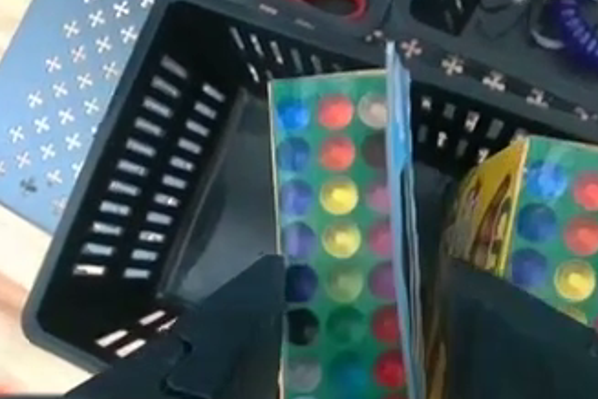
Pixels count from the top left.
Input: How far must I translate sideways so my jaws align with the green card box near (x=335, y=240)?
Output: 0.7 centimetres to the left
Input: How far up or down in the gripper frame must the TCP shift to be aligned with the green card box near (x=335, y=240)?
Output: 0.7 centimetres up
